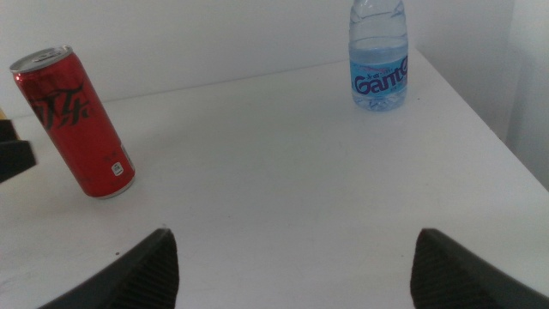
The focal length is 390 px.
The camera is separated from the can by 36.6 centimetres.
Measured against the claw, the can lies left.
